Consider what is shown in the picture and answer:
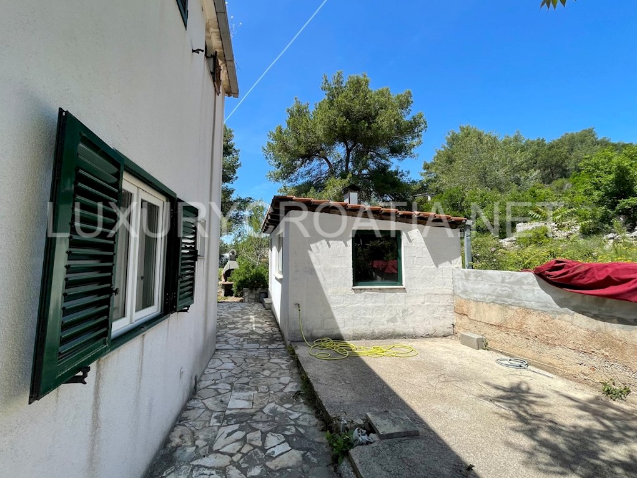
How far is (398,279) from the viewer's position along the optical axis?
8428 mm

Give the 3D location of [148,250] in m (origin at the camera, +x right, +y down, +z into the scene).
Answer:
(-2.01, 0.13, 3.44)

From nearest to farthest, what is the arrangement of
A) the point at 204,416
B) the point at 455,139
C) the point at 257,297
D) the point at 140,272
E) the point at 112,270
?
1. the point at 112,270
2. the point at 140,272
3. the point at 204,416
4. the point at 257,297
5. the point at 455,139

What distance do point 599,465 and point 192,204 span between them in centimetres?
591

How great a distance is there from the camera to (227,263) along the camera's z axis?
16.4 metres

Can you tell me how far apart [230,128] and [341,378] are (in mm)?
18884

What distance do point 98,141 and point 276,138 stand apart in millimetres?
17128

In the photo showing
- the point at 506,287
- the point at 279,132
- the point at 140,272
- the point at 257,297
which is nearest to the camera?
the point at 140,272

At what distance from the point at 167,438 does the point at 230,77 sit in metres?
7.09

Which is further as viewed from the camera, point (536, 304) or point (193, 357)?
point (536, 304)

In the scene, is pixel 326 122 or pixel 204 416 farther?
pixel 326 122

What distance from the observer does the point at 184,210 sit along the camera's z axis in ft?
13.2

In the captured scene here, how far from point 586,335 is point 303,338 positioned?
5491 millimetres

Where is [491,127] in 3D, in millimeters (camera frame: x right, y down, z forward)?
(17287, -11237, 30499)

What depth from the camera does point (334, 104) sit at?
55.1 ft

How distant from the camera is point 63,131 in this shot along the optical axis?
1.49 meters

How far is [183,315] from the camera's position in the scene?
14.4 ft

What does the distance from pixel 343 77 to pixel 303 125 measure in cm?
373

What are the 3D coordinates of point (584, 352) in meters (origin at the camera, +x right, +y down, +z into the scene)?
(4.57, 1.93, 5.51)

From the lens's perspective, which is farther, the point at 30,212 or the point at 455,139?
the point at 455,139

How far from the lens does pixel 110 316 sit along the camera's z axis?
2084 millimetres

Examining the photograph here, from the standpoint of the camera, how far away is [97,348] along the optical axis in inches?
75.3

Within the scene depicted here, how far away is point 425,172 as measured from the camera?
28583 mm
